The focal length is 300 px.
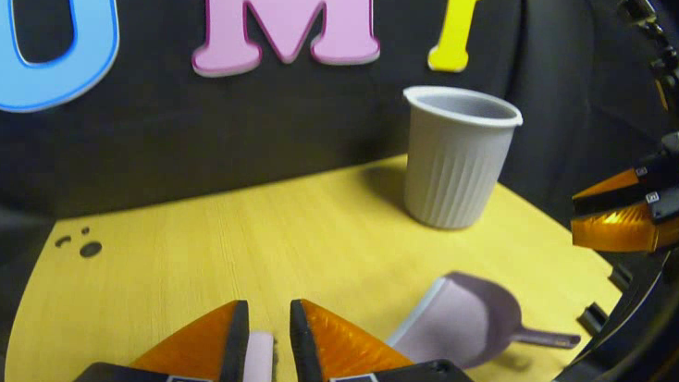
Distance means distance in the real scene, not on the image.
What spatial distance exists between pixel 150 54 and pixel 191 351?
17.64 inches

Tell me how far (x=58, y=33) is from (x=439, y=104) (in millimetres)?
687

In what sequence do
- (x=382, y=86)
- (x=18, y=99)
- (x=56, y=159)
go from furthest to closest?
(x=382, y=86) → (x=56, y=159) → (x=18, y=99)

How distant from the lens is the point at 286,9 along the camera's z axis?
378mm

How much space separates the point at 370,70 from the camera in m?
0.532

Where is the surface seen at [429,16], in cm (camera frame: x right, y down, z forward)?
(22.4, -40.7, 51.5)

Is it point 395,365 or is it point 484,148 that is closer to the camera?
point 395,365

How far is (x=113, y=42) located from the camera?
0.913 feet

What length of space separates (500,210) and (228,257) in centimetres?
55.0

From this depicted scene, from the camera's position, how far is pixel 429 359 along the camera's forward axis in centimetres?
30.6

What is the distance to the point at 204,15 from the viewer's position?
12.93 inches

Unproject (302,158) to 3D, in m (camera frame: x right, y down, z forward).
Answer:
(-0.078, -0.078, 0.618)

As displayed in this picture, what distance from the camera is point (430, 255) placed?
47.6 cm

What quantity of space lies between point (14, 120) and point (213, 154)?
1.310 feet

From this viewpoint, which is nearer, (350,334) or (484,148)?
(350,334)

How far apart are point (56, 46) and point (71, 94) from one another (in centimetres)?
9.7

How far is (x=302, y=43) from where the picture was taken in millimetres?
435

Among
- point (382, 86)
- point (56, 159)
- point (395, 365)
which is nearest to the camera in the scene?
point (395, 365)

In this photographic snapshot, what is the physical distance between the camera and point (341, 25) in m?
0.435

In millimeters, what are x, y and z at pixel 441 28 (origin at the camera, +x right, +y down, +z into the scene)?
(257, -393, 545)

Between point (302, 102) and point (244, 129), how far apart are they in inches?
4.77

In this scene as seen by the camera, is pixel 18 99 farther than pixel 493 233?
No

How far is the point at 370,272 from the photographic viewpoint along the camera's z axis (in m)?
0.446
